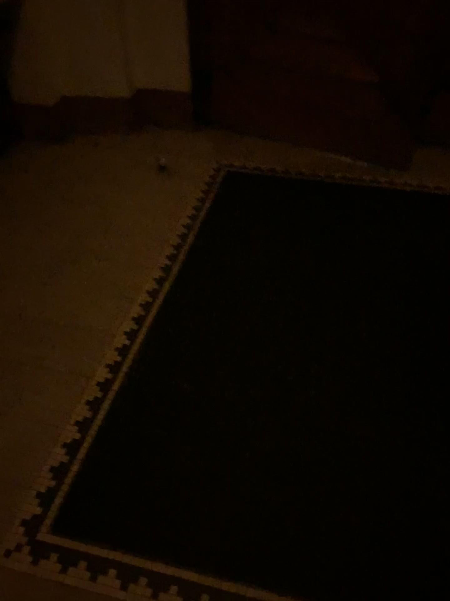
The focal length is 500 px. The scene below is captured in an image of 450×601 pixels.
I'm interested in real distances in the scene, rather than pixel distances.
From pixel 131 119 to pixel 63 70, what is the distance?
46 centimetres

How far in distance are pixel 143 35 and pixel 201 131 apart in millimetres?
613

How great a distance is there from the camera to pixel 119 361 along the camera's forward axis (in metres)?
1.73

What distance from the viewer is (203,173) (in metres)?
2.67

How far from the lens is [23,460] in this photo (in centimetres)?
146

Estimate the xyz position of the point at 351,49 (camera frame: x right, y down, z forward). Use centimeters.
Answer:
(62, -119, 242)

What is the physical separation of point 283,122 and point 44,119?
1401 mm

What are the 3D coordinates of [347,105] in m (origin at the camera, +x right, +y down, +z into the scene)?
(0.65, -0.99, 2.60)

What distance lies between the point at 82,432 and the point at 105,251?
901 millimetres

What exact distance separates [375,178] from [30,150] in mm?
1949

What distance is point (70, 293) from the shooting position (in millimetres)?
1980

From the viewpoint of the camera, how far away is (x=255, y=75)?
277cm

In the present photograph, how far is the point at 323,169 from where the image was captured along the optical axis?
269cm

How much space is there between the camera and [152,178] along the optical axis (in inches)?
104

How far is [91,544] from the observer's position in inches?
50.4

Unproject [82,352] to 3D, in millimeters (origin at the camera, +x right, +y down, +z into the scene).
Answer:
(-504, 206, 1758)

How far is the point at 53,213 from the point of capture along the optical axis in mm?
2398
